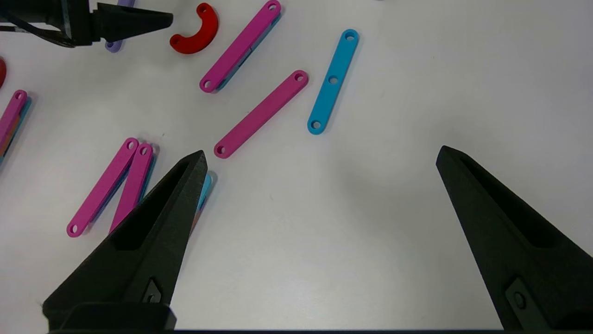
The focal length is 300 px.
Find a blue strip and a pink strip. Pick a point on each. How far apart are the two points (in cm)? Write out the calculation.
Blue strip: pixel (349, 38), depth: about 31.9 cm
Pink strip: pixel (285, 92), depth: about 31.6 cm
Gap in the image plane: about 8.9 cm
Depth gap = 31.9 - 31.6 = 0.3 cm
Straight-line distance = sqrt(gap in the image plane^2 + depth gap^2) = sqrt(8.9^2 + 0.3^2) = 8.9 cm
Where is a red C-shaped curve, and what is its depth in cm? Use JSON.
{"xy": [192, 44], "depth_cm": 35.6}
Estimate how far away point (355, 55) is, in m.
0.32
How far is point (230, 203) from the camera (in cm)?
31.1
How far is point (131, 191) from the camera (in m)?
0.33
